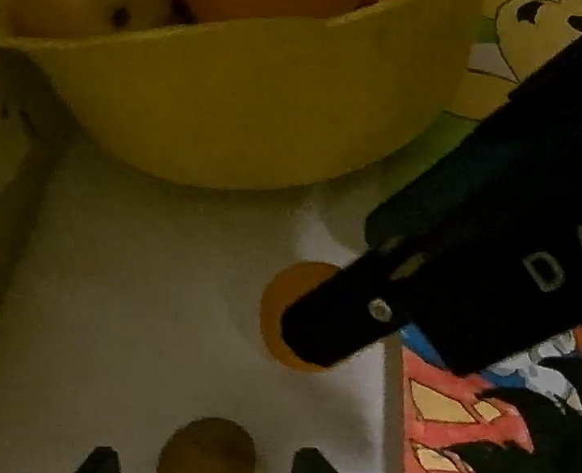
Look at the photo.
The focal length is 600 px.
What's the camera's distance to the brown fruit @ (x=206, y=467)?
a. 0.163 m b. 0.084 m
a
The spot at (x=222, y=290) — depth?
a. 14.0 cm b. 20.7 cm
b
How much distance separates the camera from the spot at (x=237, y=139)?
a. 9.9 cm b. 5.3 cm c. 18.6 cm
c
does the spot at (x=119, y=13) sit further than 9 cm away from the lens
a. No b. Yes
b
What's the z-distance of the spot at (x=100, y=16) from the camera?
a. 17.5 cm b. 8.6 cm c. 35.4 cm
a
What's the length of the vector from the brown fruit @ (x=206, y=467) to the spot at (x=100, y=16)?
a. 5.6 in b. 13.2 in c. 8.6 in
a
